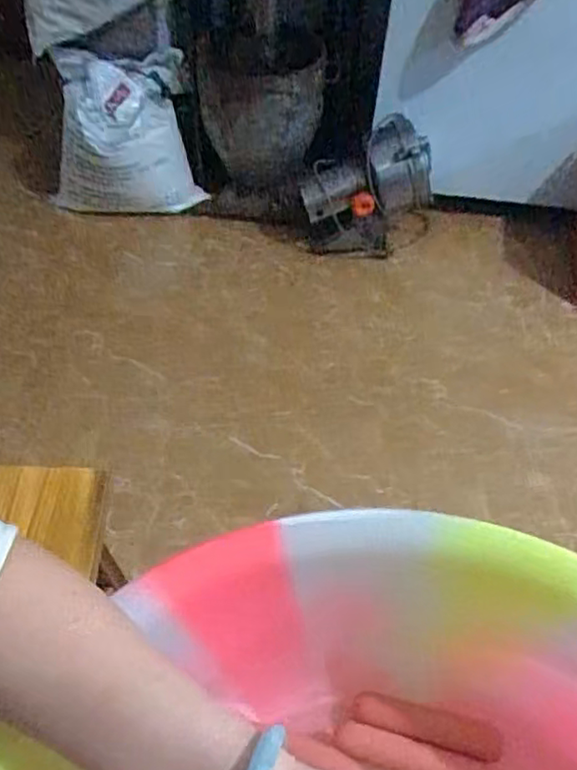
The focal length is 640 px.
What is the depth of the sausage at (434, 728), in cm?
42.8
